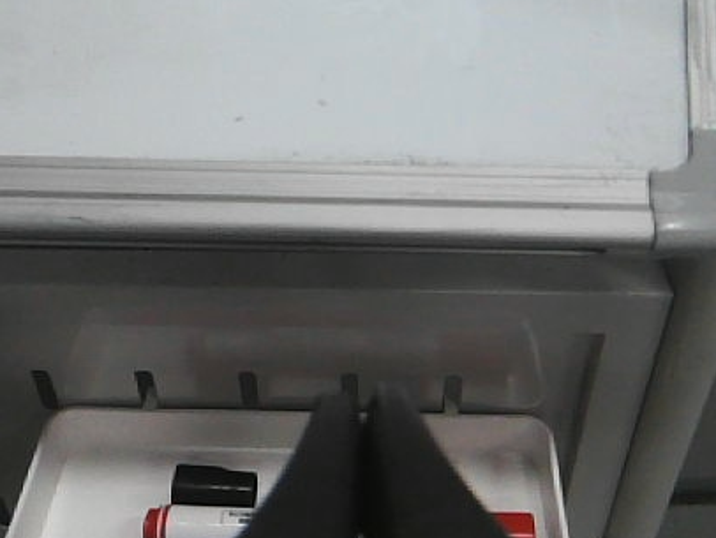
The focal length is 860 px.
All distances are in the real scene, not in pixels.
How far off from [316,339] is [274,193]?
11.3 cm

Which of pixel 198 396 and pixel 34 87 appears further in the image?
pixel 198 396

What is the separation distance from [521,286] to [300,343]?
0.090 m

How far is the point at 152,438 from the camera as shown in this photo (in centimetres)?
36.6

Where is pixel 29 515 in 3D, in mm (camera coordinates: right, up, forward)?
(-125, -94, 339)

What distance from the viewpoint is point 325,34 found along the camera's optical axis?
23.5 centimetres

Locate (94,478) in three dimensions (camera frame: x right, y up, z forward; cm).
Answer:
(-10.6, -8.4, 35.6)

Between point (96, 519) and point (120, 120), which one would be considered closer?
point (120, 120)

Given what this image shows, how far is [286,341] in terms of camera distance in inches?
13.06

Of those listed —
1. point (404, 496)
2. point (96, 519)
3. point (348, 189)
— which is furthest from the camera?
point (96, 519)

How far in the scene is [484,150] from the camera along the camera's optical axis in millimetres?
228

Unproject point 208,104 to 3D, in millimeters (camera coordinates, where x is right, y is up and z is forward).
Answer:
(-40, 44, 233)

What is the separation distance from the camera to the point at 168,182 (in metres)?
0.228

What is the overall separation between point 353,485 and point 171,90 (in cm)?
16.8

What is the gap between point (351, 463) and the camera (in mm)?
93

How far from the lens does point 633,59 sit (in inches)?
9.05

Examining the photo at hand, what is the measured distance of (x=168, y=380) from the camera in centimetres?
35.8

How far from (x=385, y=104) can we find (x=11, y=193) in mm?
102

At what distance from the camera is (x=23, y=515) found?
1.100 feet

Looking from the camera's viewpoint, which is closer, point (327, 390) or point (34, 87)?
point (34, 87)

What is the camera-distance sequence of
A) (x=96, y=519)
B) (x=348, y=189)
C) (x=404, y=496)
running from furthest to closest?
(x=96, y=519) > (x=348, y=189) > (x=404, y=496)

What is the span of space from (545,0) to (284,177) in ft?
0.284

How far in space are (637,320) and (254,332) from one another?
13.8 centimetres
